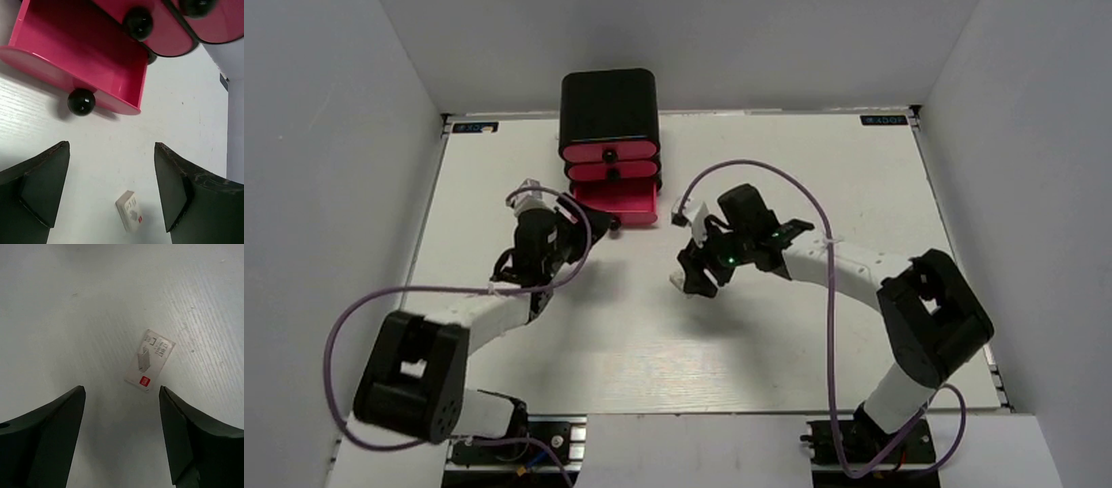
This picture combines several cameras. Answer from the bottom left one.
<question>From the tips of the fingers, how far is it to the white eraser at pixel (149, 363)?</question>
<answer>5.4 centimeters.</answer>
